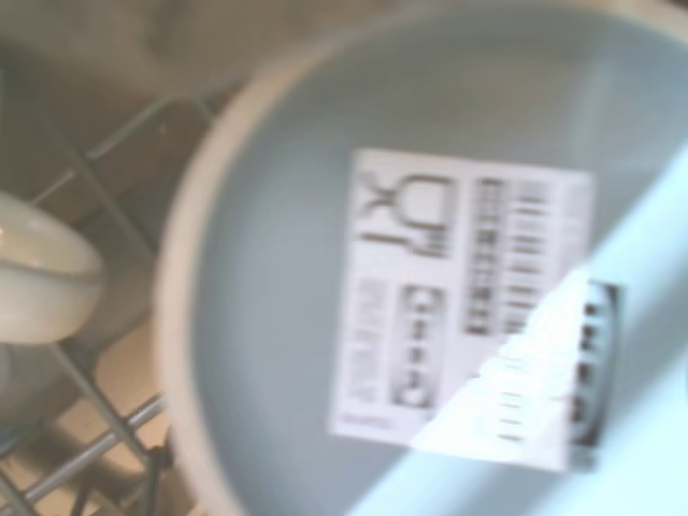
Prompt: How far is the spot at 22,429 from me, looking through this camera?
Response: 17.6cm

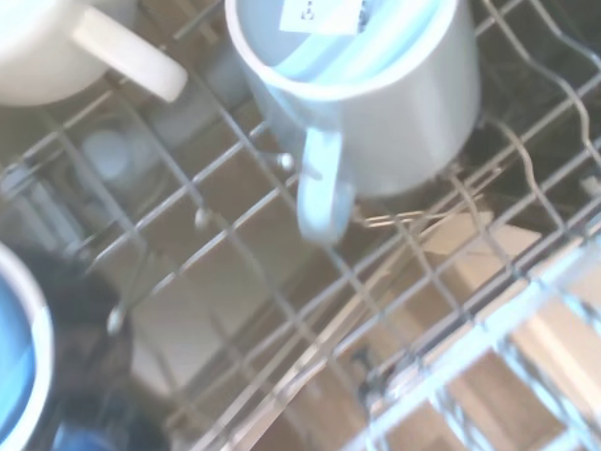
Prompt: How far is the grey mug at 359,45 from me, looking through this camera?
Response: 26.4cm

